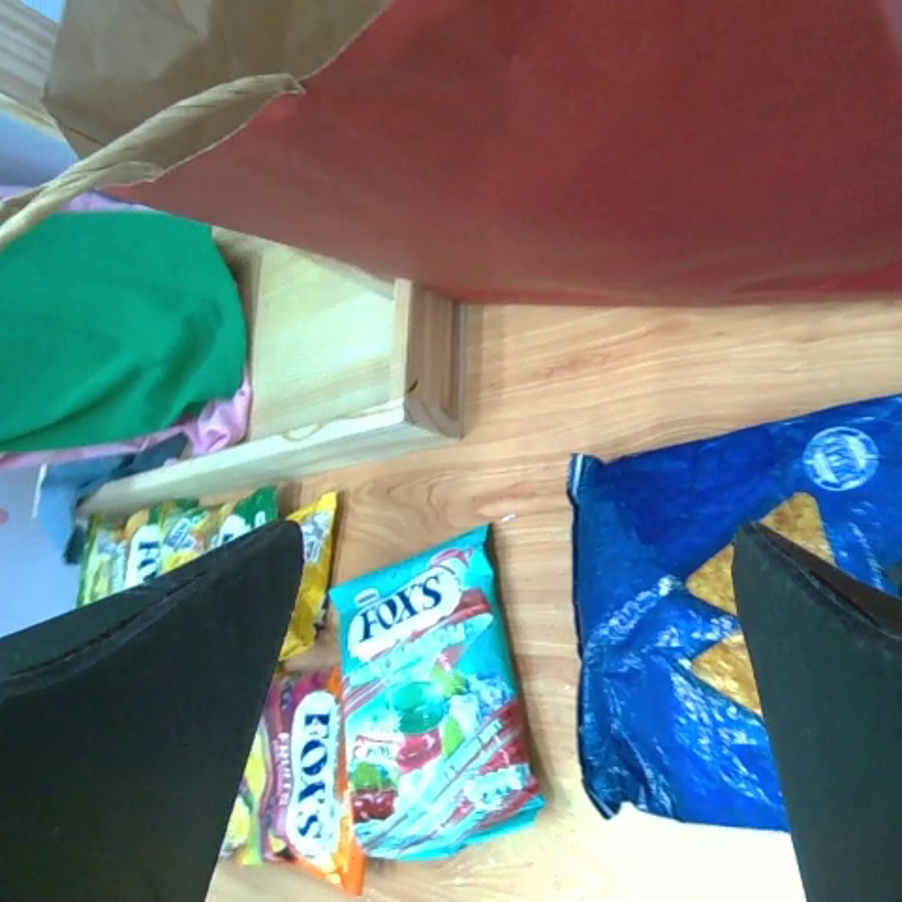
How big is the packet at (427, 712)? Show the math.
Actual size ≈ 16.7 cm
Opposite edges: (398, 564), (455, 850)
Size in the image = √((455 − 398)² + (850 − 564)²) = 292 px
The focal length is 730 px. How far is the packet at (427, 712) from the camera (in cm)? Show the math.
Depth = focal length × actual size ÷ size in the image = 730 × 16.7 ÷ 292 = 41.8 cm
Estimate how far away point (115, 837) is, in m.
0.087
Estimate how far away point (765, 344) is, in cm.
36.7
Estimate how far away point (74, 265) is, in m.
0.655
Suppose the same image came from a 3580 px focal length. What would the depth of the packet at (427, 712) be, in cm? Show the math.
Depth = focal length × actual size ÷ size in the image = 3580 × 16.7 ÷ 292 = 204.7 cm
